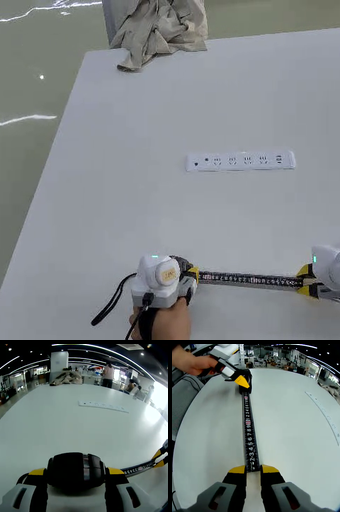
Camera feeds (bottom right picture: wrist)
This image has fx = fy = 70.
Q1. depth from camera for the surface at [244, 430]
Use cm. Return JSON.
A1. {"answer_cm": 15.3}

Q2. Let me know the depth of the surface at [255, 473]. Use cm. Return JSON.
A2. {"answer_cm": 11.6}

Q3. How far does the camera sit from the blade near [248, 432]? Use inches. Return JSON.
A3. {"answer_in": 5.9}

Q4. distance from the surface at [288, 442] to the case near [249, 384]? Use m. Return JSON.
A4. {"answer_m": 0.206}

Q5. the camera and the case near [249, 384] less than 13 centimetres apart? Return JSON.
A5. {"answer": false}

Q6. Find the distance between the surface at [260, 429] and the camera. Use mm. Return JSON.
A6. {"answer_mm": 166}

